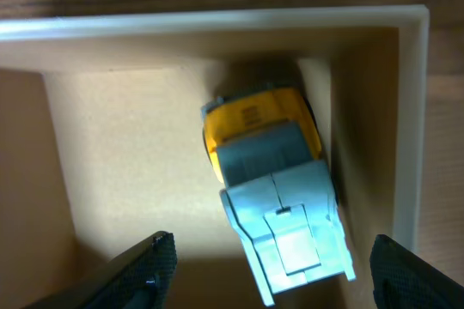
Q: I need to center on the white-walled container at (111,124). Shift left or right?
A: left
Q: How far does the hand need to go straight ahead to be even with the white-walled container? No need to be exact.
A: 10 centimeters
